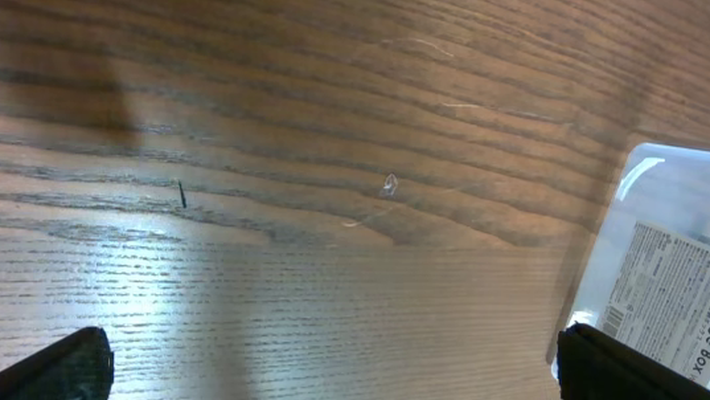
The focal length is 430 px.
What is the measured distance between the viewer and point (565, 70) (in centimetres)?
22.0

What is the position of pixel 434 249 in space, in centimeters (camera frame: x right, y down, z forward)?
(4.1, 2.5, 22.2)

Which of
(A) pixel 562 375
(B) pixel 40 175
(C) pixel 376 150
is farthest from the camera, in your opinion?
(C) pixel 376 150

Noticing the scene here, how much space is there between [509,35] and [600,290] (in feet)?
0.53

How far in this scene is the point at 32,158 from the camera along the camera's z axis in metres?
0.14

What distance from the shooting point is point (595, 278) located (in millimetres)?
266

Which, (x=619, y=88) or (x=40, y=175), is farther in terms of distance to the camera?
(x=619, y=88)

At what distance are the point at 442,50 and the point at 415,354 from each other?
0.526 feet

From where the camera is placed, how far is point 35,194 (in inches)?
5.64

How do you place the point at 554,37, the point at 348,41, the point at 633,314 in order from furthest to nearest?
the point at 633,314 > the point at 554,37 > the point at 348,41

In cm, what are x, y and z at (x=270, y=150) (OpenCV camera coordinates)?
(-3.4, -2.0, 17.1)

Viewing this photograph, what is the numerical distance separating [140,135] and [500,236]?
0.18m

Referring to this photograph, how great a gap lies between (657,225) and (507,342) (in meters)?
0.11

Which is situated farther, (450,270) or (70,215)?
(450,270)

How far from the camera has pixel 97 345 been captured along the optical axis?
80 mm

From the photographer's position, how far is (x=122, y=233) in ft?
0.52

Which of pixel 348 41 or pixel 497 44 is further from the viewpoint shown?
pixel 497 44

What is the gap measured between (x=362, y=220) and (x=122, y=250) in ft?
0.33

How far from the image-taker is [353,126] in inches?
7.18

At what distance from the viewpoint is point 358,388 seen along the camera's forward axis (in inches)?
9.10

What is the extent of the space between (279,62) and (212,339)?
4.74 inches

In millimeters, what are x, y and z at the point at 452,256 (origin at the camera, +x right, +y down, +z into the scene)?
(52, 30, 229)

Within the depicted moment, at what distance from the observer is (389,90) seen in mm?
184
